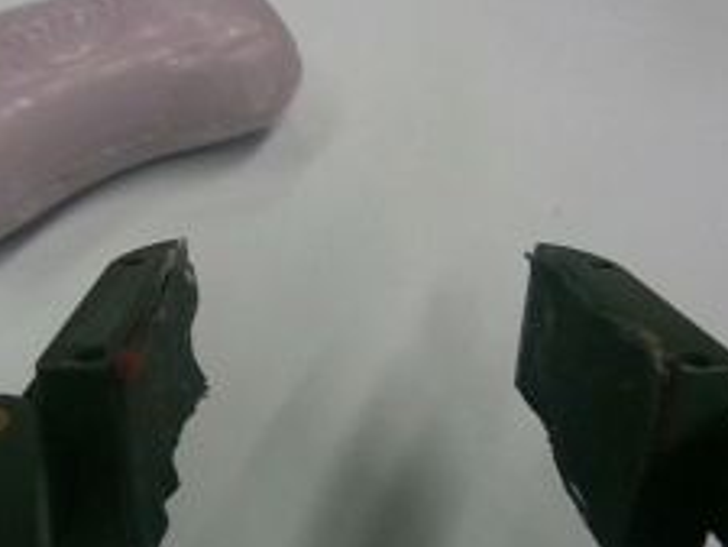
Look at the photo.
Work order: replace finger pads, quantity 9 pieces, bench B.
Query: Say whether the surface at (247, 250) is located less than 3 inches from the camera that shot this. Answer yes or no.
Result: no
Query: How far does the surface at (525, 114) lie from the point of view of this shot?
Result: approximately 7.1 inches
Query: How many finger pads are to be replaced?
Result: 9 pieces
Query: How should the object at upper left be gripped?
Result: Gently, across its narrower side
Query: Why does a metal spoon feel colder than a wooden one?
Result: Metal conducts heat away from your hand faster than wood does.
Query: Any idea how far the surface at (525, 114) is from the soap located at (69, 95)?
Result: approximately 4.3 inches
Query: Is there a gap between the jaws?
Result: Yes, there is
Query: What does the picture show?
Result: Two dark, worn gripper fingers are over a pale surface, with a smooth pinkish bar that looks like soap at the upper left.
